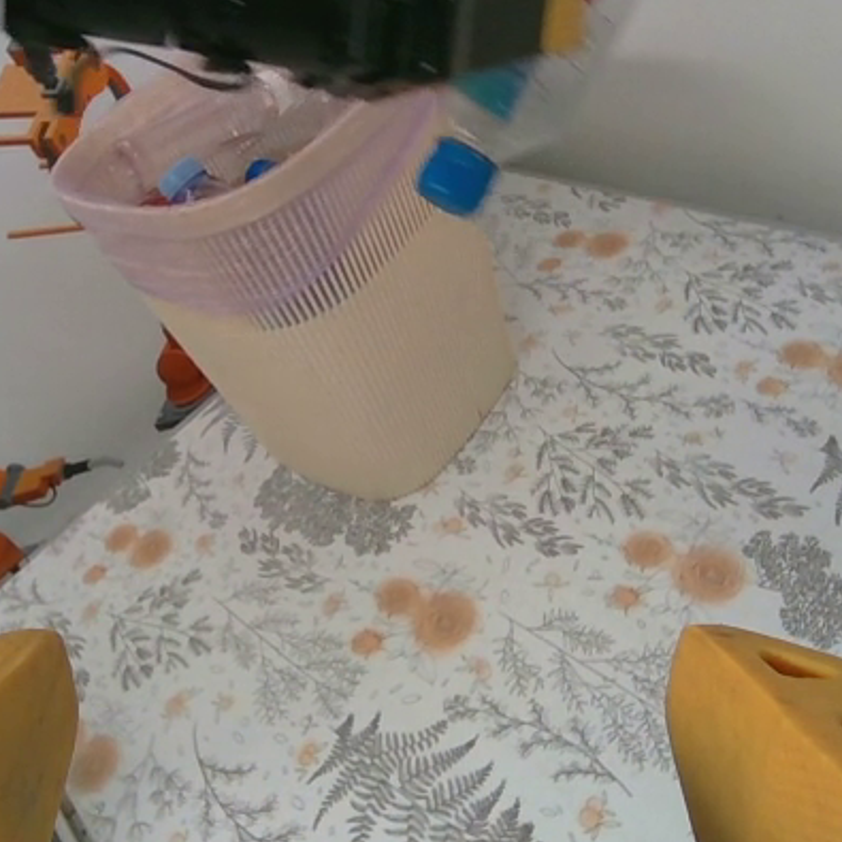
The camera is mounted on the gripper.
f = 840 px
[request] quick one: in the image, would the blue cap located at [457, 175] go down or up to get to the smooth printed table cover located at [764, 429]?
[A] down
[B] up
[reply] A
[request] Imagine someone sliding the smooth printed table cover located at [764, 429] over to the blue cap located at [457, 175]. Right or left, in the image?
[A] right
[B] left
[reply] B
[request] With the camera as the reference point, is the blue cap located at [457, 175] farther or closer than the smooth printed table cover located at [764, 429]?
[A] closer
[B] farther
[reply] A
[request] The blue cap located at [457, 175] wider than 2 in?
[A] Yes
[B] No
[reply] B
